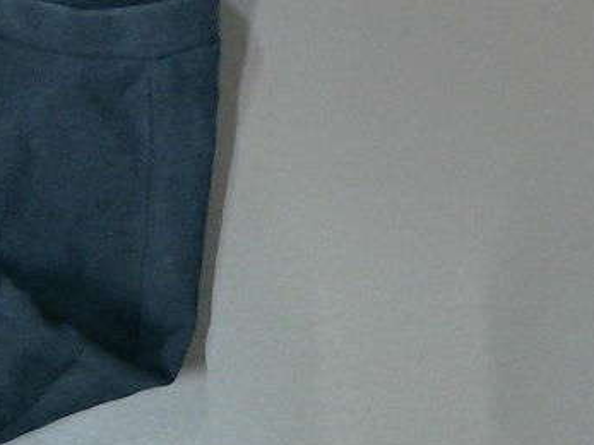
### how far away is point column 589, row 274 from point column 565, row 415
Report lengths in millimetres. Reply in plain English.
Around 46 millimeters, point to point.

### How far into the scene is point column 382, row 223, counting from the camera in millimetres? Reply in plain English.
266 millimeters or so.

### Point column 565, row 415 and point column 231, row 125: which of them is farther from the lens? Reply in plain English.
Point column 231, row 125, I'd say.

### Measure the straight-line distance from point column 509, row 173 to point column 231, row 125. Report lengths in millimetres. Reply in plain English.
~97 millimeters

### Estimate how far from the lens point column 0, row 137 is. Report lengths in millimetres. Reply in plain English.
282 millimeters, roughly.

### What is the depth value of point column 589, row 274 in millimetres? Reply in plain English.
It's roughly 251 millimeters from the lens.

